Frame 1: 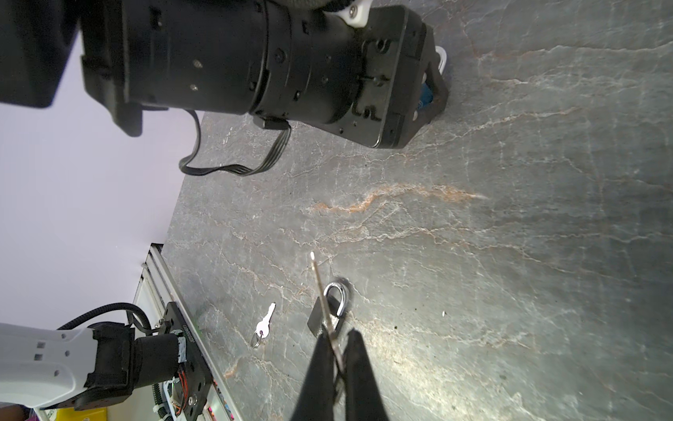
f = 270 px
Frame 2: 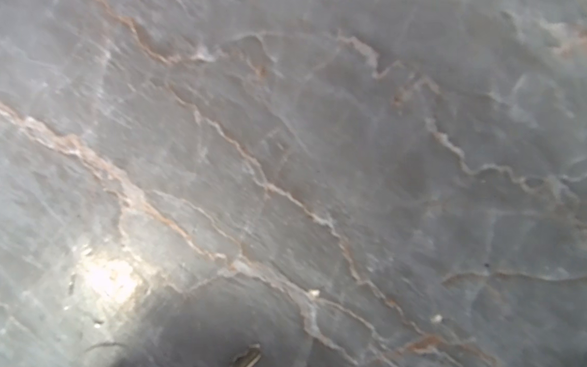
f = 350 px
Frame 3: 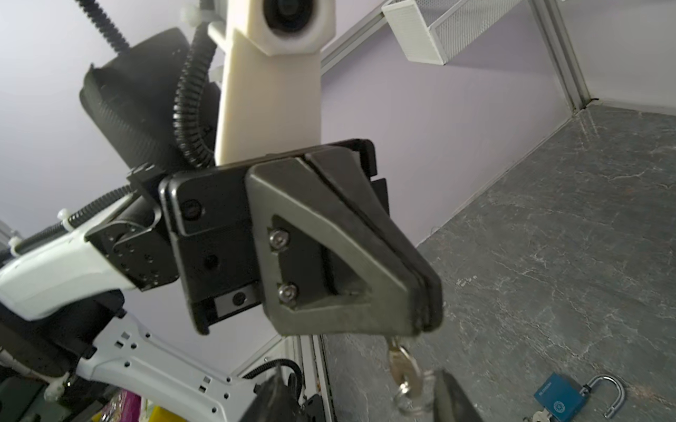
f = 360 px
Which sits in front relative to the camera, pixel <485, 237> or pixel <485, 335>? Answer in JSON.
{"estimate": "pixel <485, 335>"}
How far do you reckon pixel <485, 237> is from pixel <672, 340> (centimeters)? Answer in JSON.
{"estimate_cm": 29.5}
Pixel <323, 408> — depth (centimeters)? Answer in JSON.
{"estimate_cm": 59.2}
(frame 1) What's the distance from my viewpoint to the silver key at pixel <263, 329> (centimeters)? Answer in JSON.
{"estimate_cm": 32.1}
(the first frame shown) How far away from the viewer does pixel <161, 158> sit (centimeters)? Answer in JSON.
{"estimate_cm": 58.4}
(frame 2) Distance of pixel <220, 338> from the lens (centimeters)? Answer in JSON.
{"estimate_cm": 9.4}
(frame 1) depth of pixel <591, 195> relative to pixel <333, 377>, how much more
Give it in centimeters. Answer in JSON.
{"estimate_cm": 7.5}
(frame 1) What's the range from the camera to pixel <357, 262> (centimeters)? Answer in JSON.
{"estimate_cm": 24.8}
